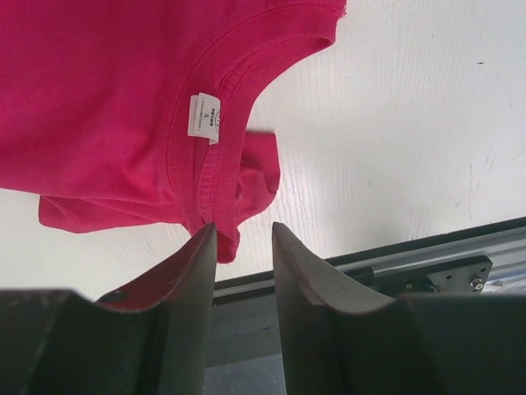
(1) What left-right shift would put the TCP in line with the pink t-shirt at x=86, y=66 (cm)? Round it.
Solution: 9 to the left
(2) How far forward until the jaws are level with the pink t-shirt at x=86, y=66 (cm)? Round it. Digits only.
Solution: 10
